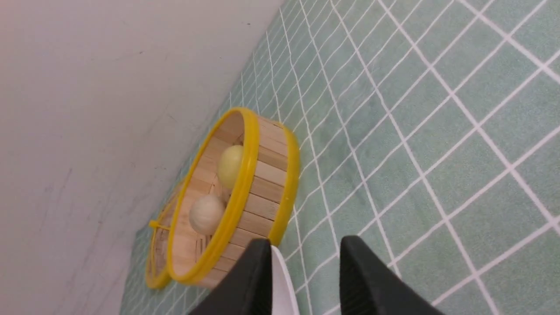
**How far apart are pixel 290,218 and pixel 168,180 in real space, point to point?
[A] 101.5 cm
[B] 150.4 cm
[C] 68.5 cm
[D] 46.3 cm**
C

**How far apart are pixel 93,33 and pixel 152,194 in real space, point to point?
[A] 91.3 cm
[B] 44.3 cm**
B

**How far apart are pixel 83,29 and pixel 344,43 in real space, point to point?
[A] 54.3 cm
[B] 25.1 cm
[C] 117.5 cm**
A

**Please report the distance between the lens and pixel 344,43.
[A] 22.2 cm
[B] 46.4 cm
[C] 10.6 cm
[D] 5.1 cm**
B

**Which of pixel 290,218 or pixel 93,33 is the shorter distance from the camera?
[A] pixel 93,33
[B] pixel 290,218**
B

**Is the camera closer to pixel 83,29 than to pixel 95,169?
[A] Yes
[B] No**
A

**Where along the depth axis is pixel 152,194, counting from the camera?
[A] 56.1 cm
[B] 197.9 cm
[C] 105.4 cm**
C

